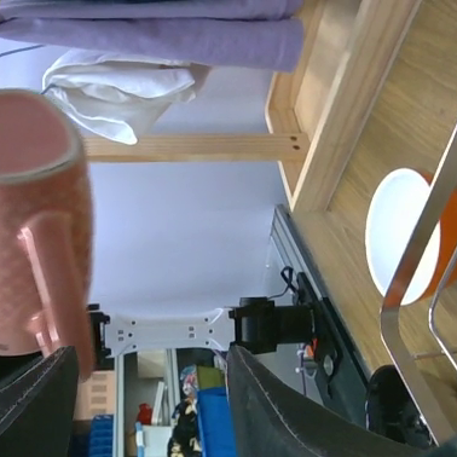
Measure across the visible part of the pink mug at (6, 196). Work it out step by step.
Physical size ≈ 10.2 cm
Opposite edges: (6, 89), (8, 355)
Size in pixels = √((8 - 6)² + (355 - 89)²) = 266 px
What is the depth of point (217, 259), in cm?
105.9
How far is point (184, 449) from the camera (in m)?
2.18
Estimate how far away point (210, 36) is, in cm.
47.5
